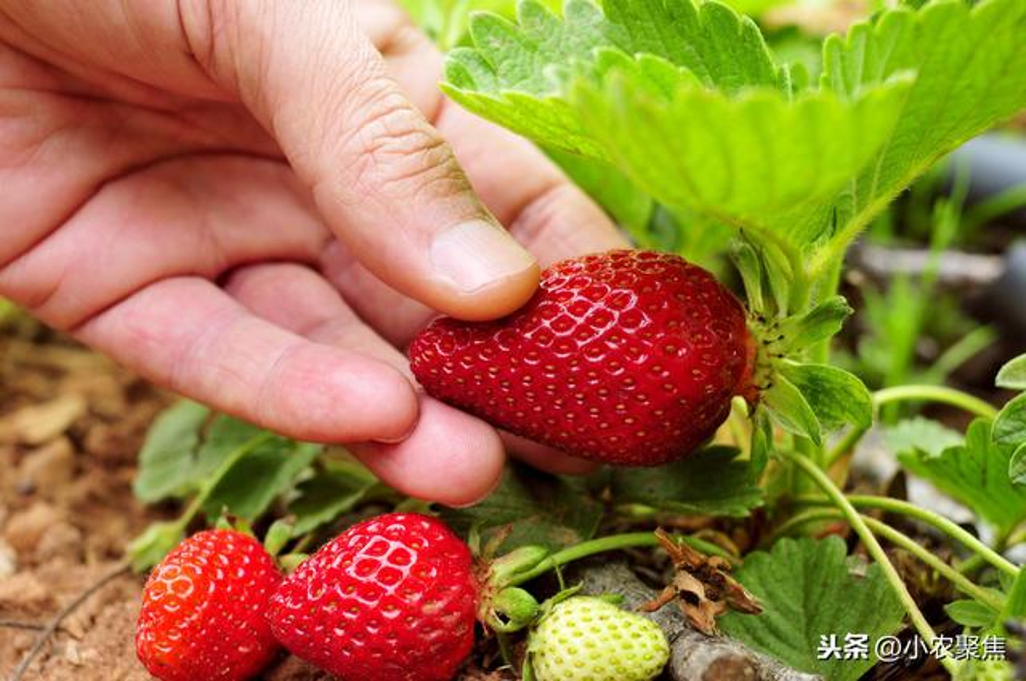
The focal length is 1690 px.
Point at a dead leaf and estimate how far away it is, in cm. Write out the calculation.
Location: (701, 587)
Edge pixels: (656, 535), (759, 612)
Size in the image = √((759 - 656)² + (612 - 535)²) = 129 px
Actual size ≈ 2.2 cm
Distance from the camera = focal length · actual size / size in the image = 1690 · 2.2 / 129 = 28.8 cm
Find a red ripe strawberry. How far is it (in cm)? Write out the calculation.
Location: (601, 359)
Edge pixels: (416, 372), (752, 346)
Size in the image = √((752 - 416)² + (372 - 346)²) = 337 px
Actual size ≈ 5.8 cm
Distance from the camera = focal length · actual size / size in the image = 1690 · 5.8 / 337 = 29.1 cm
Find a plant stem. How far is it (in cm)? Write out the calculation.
Location: (606, 547)
Edge pixels: (505, 585), (719, 547)
Size in the image = √((719 - 505)² + (585 - 547)²) = 217 px
Actual size ≈ 3.9 cm
Distance from the camera = focal length · actual size / size in the image = 1690 · 3.9 / 217 = 30.4 cm
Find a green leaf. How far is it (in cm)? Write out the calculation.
Location: (735, 141)
Edge pixels: (571, 103), (872, 157)
Size in the image = √((872 - 571)² + (157 - 103)²) = 306 px
Actual size ≈ 4.4 cm
Distance from the camera = focal length · actual size / size in the image = 1690 · 4.4 / 306 = 24.3 cm
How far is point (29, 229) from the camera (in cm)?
36.6
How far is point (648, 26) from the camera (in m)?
0.29
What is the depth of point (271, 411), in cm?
32.2
